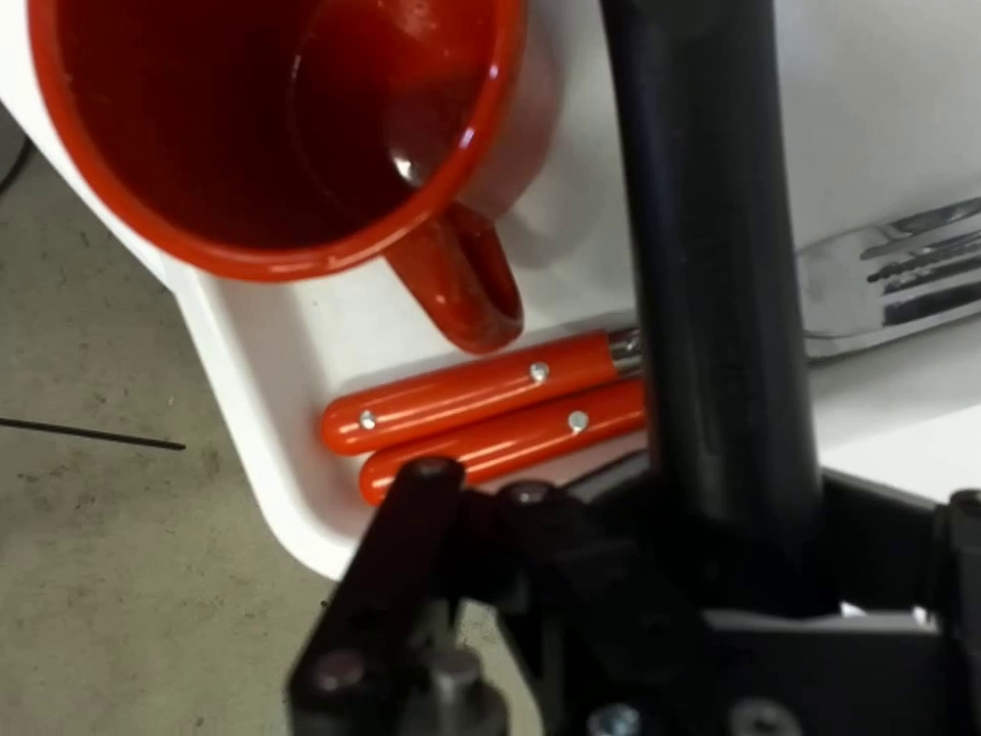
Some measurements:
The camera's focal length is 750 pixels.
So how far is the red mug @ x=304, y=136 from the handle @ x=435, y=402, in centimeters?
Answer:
8.4 centimeters.
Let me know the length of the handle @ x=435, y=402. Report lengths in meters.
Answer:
0.086 meters.
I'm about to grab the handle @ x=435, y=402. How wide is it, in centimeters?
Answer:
1.6 centimeters.
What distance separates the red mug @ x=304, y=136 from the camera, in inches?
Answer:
8.4 inches.
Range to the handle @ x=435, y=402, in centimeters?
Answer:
20.9 centimeters.
